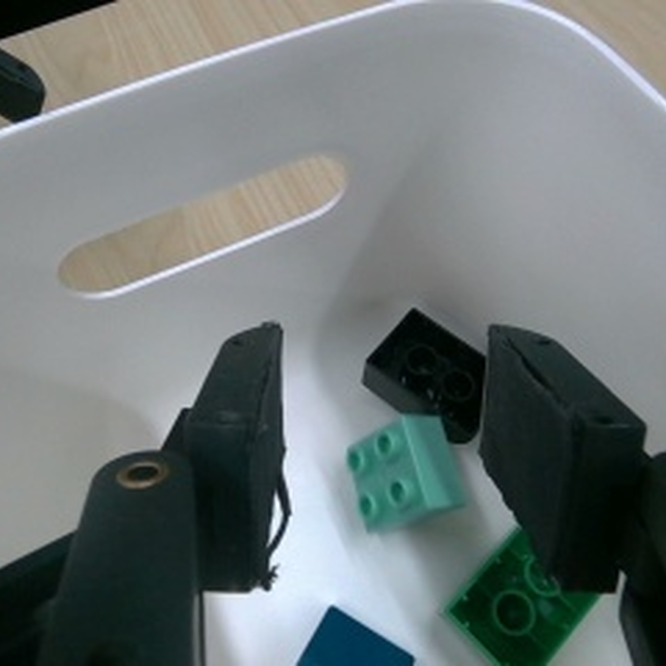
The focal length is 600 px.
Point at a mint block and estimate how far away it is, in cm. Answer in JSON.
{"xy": [406, 470], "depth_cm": 19.5}
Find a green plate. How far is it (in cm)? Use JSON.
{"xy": [509, 598], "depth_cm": 18.6}
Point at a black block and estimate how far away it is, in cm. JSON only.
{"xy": [425, 367], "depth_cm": 22.3}
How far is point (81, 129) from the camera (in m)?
0.12
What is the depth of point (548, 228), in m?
0.16
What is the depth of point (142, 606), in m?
0.05
